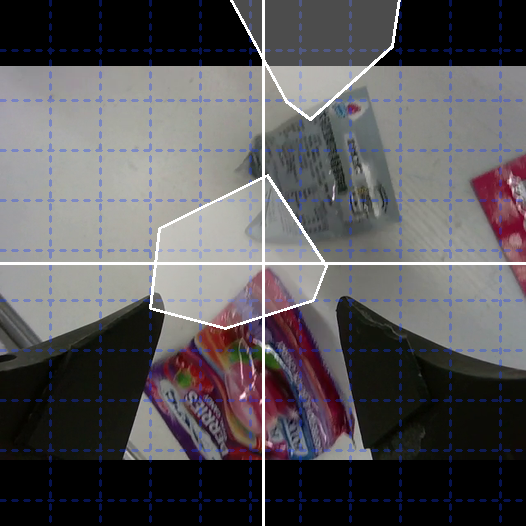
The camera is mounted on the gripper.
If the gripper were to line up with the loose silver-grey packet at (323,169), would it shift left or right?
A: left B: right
B
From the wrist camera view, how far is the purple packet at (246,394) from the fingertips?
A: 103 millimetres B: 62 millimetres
A
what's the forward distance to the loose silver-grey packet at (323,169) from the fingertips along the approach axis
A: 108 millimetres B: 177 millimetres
A
